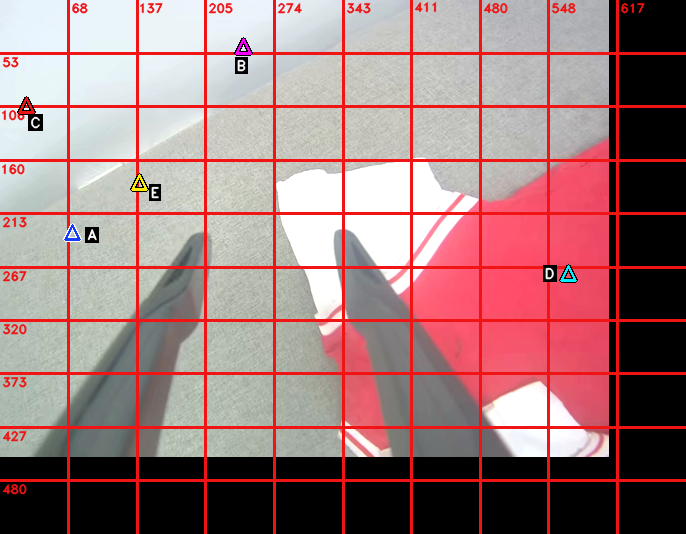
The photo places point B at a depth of 45.0 cm.
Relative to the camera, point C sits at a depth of 36.4 cm.
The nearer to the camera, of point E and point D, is point D.
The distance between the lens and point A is 29.3 cm.
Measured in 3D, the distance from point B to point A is 34.8 cm.
